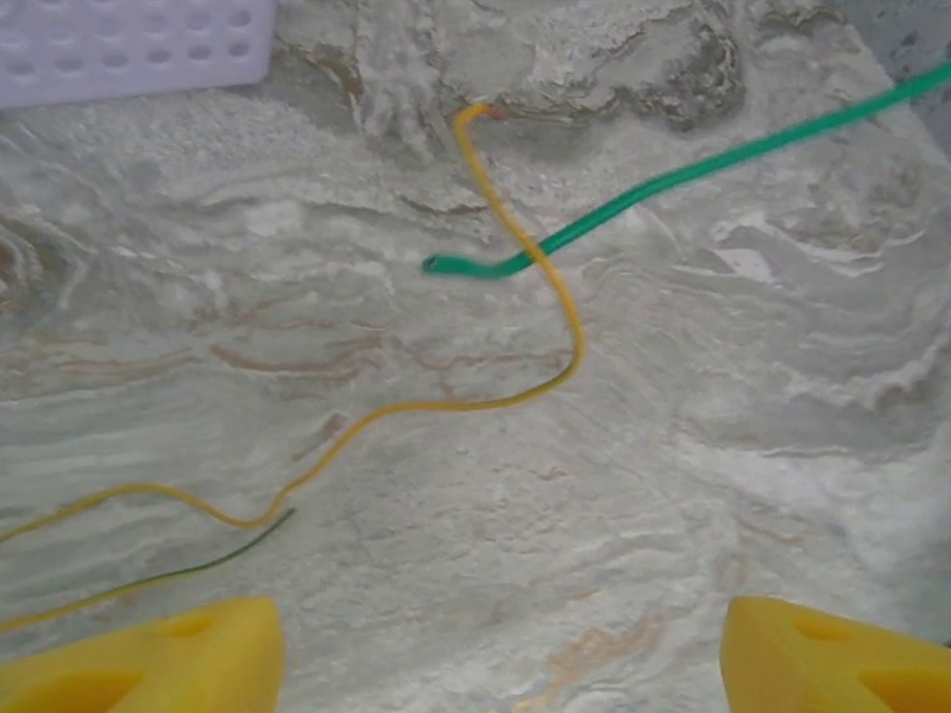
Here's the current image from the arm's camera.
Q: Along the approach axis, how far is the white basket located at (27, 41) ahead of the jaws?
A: Approx. 17.2 centimeters.
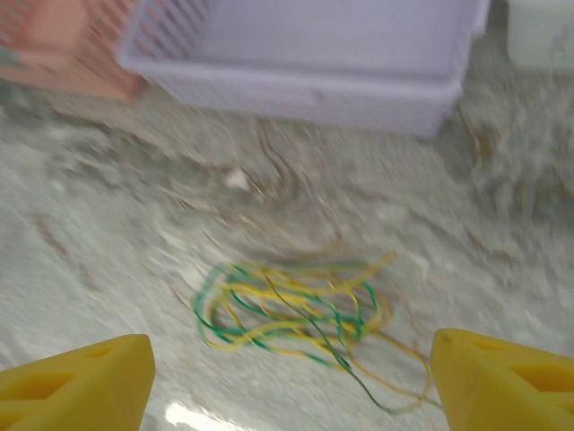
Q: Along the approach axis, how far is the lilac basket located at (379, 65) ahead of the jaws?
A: Approx. 25.4 centimeters.
